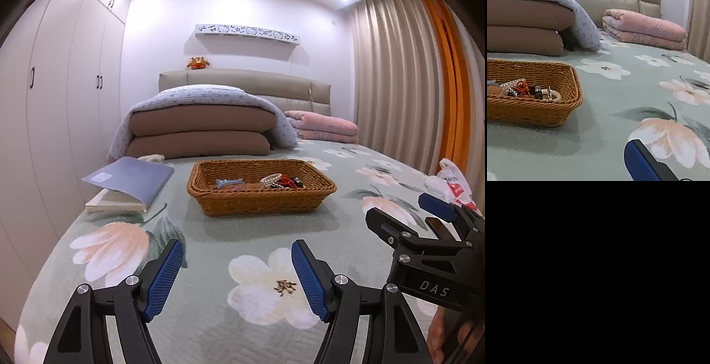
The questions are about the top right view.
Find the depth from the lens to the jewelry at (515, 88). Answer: about 0.338 m
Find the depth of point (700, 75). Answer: about 0.949 m
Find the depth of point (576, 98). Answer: about 0.319 m
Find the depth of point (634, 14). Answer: about 1.406 m
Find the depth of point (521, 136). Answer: about 0.302 m
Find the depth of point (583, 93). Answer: about 0.504 m
